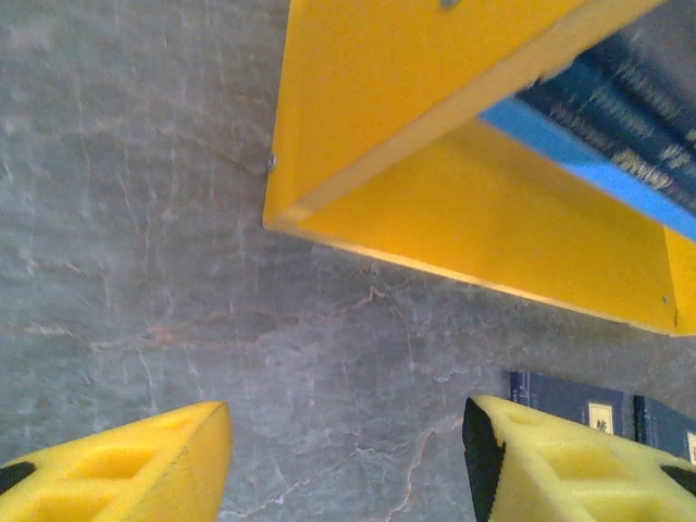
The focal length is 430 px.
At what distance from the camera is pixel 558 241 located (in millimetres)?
372

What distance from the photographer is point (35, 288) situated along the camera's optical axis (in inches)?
6.63

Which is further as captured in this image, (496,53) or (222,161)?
(222,161)

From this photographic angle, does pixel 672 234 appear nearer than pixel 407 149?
No

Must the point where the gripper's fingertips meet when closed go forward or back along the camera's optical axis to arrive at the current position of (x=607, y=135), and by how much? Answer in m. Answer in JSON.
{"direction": "forward", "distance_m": 0.038}

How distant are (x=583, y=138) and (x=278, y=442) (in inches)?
7.23

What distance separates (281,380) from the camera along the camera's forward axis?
0.714 feet

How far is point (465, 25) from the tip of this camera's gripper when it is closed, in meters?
0.112

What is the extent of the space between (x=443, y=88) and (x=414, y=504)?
22.8 centimetres

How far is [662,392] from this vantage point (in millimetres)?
449

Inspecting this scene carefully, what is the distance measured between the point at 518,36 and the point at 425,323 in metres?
0.201

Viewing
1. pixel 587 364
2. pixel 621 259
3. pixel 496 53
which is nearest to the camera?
pixel 496 53

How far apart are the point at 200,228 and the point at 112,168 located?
0.047 meters

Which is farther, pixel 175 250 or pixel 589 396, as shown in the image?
pixel 589 396

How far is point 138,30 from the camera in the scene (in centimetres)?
21.4

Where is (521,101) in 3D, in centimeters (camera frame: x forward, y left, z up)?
(12.1, -5.1, 4.6)

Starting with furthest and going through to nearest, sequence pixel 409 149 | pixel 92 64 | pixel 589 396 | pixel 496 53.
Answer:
pixel 589 396, pixel 92 64, pixel 409 149, pixel 496 53

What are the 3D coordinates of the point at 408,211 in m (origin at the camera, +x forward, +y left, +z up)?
(0.279, -0.043, 0.033)

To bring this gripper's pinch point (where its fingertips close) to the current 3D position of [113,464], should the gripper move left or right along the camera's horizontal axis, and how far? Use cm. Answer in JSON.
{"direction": "left", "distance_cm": 4.1}

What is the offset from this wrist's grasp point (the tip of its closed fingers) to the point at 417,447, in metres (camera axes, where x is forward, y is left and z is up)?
(0.162, -0.043, -0.077)

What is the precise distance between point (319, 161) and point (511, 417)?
0.137m

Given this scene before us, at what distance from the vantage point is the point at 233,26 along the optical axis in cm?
24.6

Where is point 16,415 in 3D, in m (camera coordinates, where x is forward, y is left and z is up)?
(0.157, 0.121, -0.057)

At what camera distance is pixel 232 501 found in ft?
0.632

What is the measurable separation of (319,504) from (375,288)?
0.121m

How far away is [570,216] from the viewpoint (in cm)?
39.0

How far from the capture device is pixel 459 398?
284 mm
